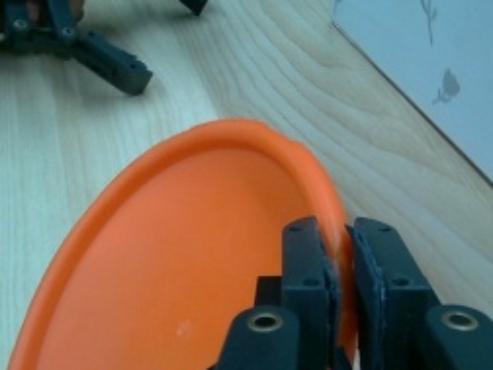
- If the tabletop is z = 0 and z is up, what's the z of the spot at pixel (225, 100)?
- Approx. 0.0 centimeters
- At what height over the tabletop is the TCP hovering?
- Approx. 6.0 centimeters
